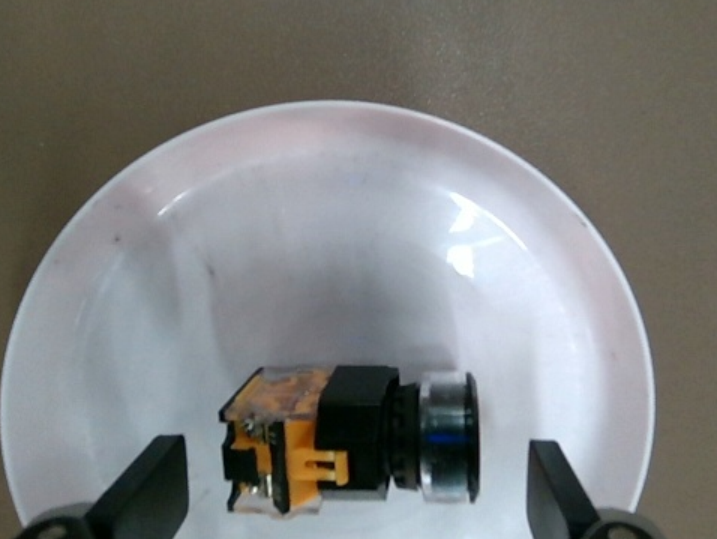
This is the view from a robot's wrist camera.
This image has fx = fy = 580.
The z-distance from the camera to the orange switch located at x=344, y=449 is 149 millimetres.
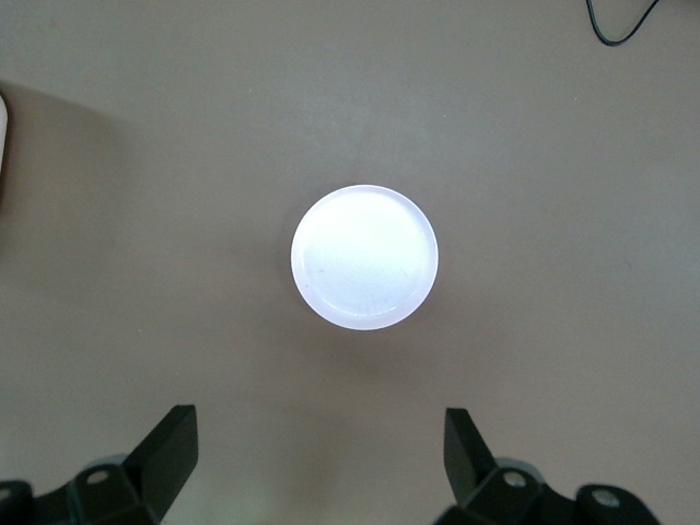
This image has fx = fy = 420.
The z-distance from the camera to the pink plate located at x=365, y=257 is 545 millimetres.
